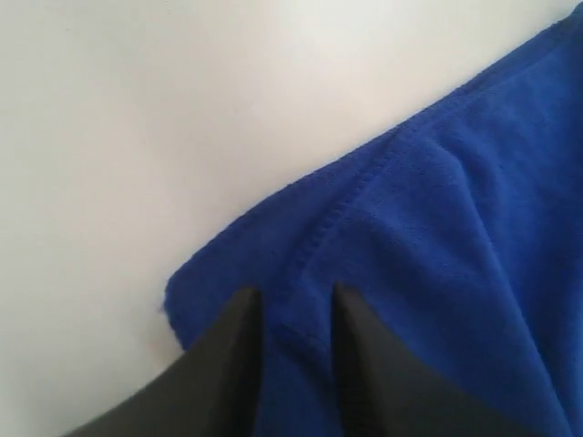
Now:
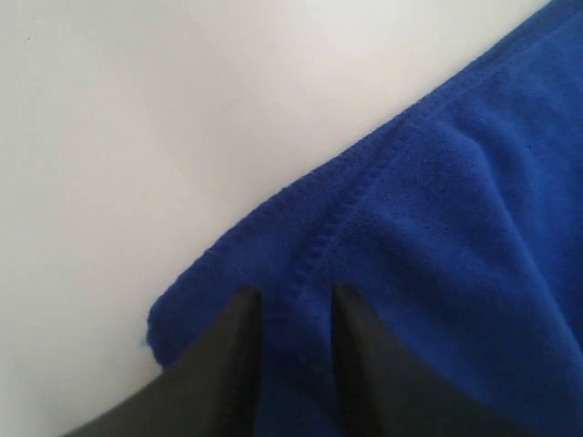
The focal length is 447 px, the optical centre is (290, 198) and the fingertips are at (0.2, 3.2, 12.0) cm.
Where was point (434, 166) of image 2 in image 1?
[420, 175]
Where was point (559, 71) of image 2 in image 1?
[530, 103]
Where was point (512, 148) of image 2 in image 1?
[486, 166]
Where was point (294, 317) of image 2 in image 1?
[294, 296]
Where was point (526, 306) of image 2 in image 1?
[490, 298]
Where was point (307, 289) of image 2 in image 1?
[306, 272]
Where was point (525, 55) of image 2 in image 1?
[502, 87]
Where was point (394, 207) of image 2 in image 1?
[385, 208]
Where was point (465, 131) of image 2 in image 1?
[448, 148]
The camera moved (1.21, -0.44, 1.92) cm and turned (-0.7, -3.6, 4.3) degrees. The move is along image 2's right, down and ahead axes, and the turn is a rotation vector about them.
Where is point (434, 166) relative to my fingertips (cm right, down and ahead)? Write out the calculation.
Same point in image 1: (420, 175)
Lens distortion: small
Corrected for the turn = (420, 175) rotated by (0.7, 3.6, -4.3) degrees = (449, 158)
Shift in x = 449 − 434 = 15 px
Pixels from centre = 449 − 290 = 159 px
Depth = (focal length × move right − pixels from centre × move ahead) ÷ shift = (447 × 1.21 − 159 × 1.92) ÷ 15 = (540.87 − 305.28) ÷ 15 = 235.59 ÷ 15 = 15.7 cm
Right of the camera = (x − centre x) × depth ÷ focal length = (434 − 290) × 15.7 ÷ 447 = 5.1 cm
Down from the camera = (y − centre y) × depth ÷ focal length = (166 − 198) × 15.7 ÷ 447 = -1.1 cm
Offset = (right, down, depth) − fingertips = (5.1, -1.1, 15.7) − (0.2, 3.2, 12.0) = (4.9, -4.3, 3.7) cm
Would the fingertips close on that exact spot? no
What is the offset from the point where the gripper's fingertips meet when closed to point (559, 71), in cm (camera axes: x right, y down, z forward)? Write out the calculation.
Same point in image 1: (530, 103)
Lens distortion: small
Corrected for the turn = (530, 103) rotated by (0.7, 3.6, -4.3) degrees = (560, 74)
Shift in y = 74 − 71 = 3 px, too small to triangulate
Depth by eye ≈ 18.7 cm
Right of the camera ≈ 11.1 cm
Down from the camera ≈ -5.2 cm
Offset = (right, down, depth) − fingertips = (11.1, -5.2, 18.7) − (0.2, 3.2, 12.0) = (10.9, -8.4, 6.7) cm
Would the fingertips close on that exact spot? no
